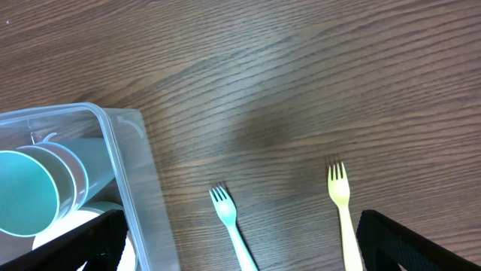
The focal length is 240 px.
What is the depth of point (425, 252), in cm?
6.2
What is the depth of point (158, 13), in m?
0.29
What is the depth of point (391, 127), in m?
0.29
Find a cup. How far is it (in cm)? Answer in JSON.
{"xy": [28, 192], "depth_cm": 21.2}
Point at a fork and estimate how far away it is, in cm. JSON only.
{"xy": [226, 210], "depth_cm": 31.4}
